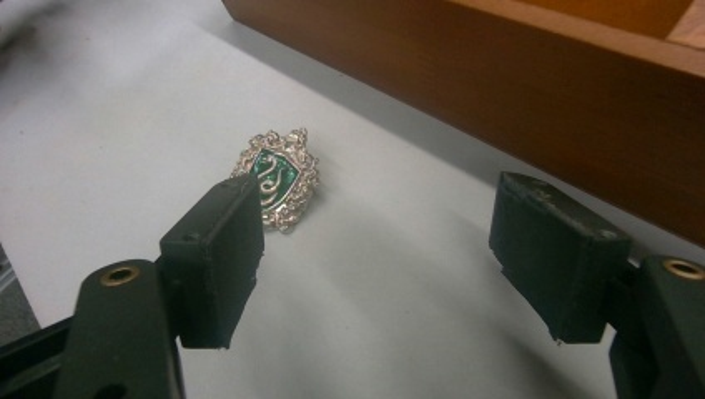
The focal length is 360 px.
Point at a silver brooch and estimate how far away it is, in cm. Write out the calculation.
Location: (278, 158)
Edges: (257, 135), (305, 209)
Size in the image = sqrt((305 - 257)^2 + (209 - 135)^2) = 88 px
True size ≈ 3.3 cm
Distance = focal length * true size / size in the image = 360 * 3.3 / 88 = 13.5 cm
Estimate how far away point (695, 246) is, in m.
0.10
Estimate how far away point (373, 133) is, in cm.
14.3
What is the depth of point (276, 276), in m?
0.12
